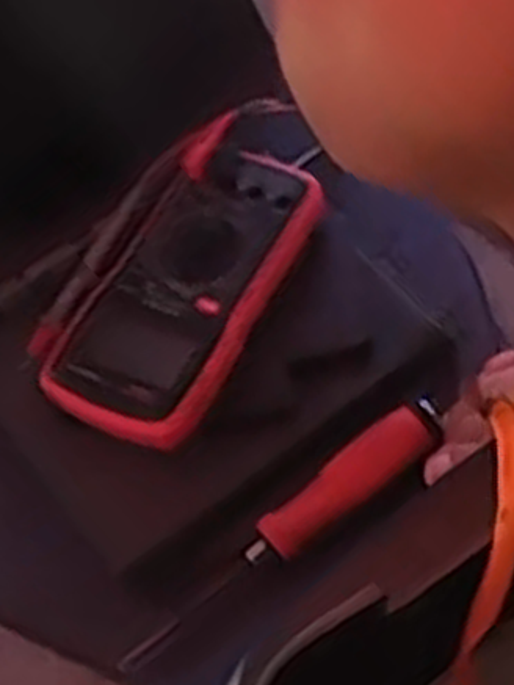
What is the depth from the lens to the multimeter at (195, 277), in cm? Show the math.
Edge pixels: (290, 108), (88, 427)
Real size across the view ≈ 21.0 cm
Size in the image = √((290 − 88)² + (427 − 108)²) = 378 px
Focal length ≈ 1270 px
Distance from the camera = focal length × real size / size in the image = 1270 × 21.0 / 378 = 70.6 cm
